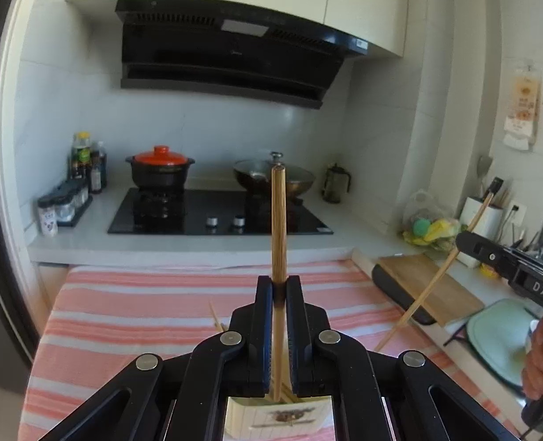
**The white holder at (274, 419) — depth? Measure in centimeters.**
28.7 centimeters

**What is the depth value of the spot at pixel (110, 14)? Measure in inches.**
25.8 inches

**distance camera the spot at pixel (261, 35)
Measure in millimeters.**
829 millimeters

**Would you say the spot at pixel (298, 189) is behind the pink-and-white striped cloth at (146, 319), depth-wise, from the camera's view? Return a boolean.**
True

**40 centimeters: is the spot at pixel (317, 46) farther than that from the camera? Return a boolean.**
True

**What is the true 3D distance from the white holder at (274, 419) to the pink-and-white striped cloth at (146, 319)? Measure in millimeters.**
351 millimeters

